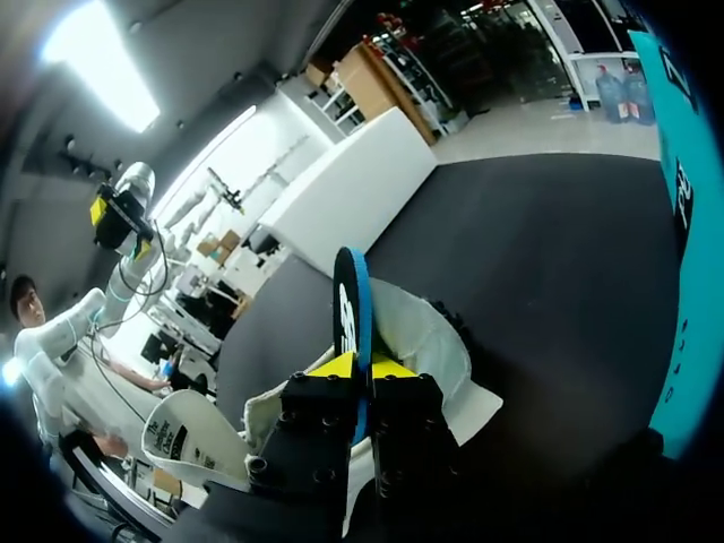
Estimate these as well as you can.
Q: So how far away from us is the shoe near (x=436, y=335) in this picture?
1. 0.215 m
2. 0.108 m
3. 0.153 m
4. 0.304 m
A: 2
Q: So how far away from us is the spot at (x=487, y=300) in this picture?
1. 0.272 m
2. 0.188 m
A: 2
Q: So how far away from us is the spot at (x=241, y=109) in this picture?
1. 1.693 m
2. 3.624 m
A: 2
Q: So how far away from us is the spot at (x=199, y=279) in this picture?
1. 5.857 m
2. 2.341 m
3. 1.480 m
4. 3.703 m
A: 4
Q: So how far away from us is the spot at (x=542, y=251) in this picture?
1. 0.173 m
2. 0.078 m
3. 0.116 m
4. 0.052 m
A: 1
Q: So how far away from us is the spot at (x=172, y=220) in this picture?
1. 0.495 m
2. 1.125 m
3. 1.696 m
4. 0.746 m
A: 2
